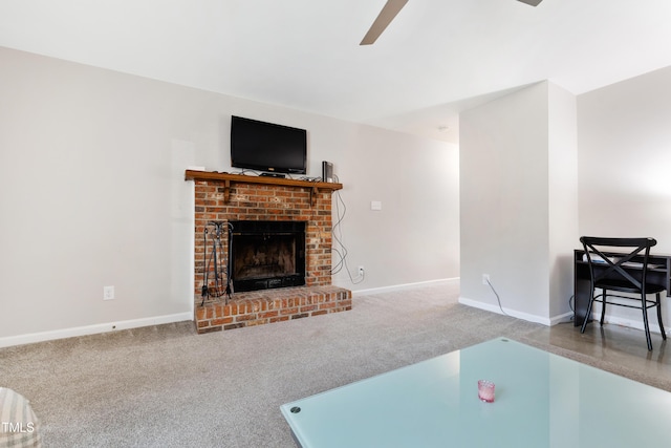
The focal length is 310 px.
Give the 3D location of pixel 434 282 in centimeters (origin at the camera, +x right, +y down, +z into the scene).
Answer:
(149, 88, 467)

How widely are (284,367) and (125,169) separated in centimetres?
223

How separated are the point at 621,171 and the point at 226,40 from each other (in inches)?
146

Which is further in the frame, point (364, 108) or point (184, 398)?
point (364, 108)

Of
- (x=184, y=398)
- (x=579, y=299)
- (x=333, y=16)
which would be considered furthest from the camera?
(x=579, y=299)

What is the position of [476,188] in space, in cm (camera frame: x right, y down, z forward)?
(162, -41, 356)

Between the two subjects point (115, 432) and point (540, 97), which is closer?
point (115, 432)

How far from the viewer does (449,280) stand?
484 cm

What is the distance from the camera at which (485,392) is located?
3.70 feet

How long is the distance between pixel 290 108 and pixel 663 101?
11.5 ft

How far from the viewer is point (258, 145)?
3.33 meters

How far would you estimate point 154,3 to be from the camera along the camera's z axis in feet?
6.32

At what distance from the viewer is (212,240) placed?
304 centimetres

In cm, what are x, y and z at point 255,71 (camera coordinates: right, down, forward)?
(-71, -135, 277)

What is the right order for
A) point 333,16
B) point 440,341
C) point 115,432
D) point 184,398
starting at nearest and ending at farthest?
point 115,432 < point 184,398 < point 333,16 < point 440,341

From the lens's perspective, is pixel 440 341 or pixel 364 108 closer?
pixel 440 341

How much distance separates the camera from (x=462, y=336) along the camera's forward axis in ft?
8.45

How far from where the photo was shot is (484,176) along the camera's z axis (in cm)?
347

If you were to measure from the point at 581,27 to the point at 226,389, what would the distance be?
10.6 ft

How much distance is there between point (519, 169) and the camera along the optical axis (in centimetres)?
313

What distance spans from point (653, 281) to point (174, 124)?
176 inches

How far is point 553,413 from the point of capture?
1.05 m

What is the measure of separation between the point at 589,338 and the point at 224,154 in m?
3.71
